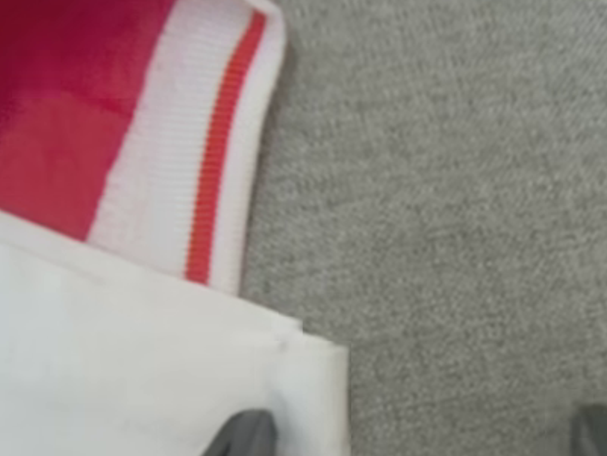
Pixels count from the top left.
Please tell me the depth of the point at (544, 108) as seen from the camera. A rough figure will do.
Roughly 4 inches
Say the depth of the point at (391, 132). A rough figure will do.
Roughly 4 inches
What distance separates the point at (37, 285) from the point at (544, 108)? A rough figure will do.
Roughly 3 inches
Find the distance between the point at (407, 455) and the point at (391, 132). A rough figure will do.
Roughly 2 inches
what is distance of the point at (109, 112) to the camera
A rough figure will do.
Roughly 5 inches
how far is it the point at (109, 112) to the point at (85, 262)
A rough figure will do.
Roughly 1 inch
What depth would a depth sensor at the camera report for the point at (85, 262)? A rough figure will do.
Roughly 4 inches
Is the point at (407, 455) out past 3 inches from the camera?
Yes
